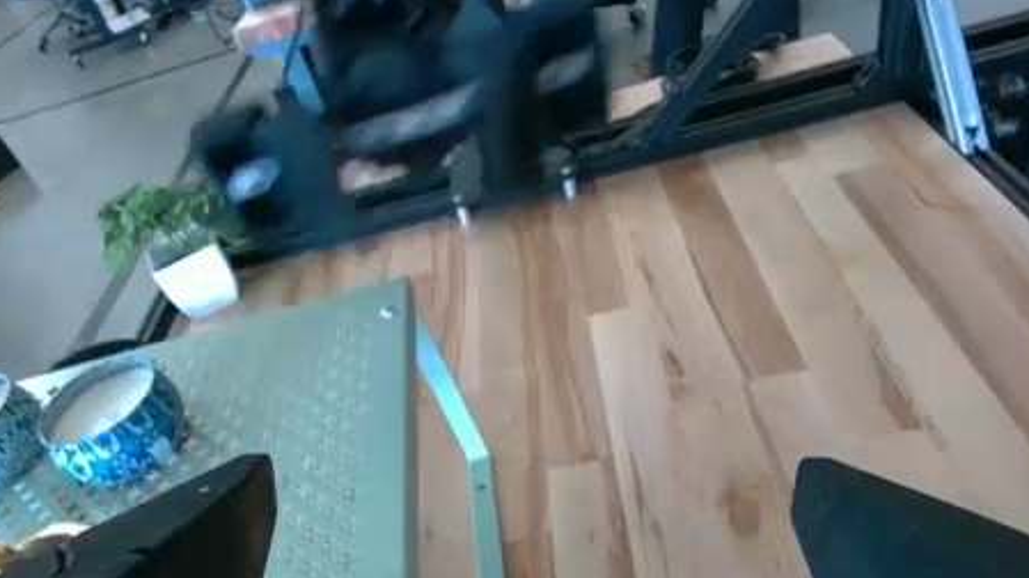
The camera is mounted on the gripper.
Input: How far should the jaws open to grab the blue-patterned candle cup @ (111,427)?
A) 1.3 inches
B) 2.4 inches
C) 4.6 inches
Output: B) 2.4 inches
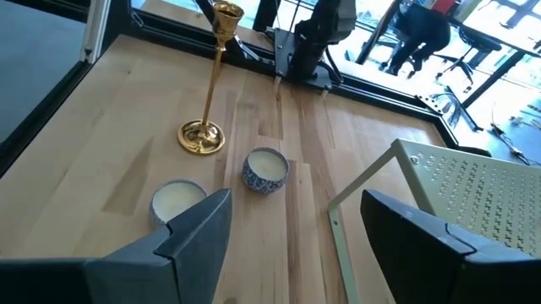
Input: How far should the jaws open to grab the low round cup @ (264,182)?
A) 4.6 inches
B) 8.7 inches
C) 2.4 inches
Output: C) 2.4 inches
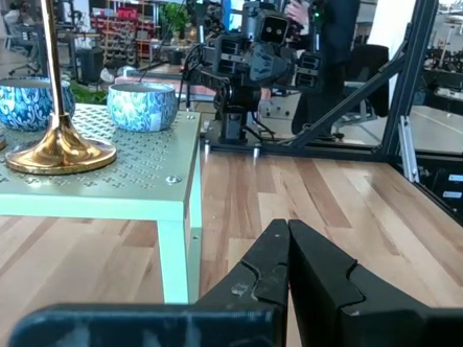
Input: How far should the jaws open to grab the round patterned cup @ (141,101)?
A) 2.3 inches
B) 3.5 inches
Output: A) 2.3 inches
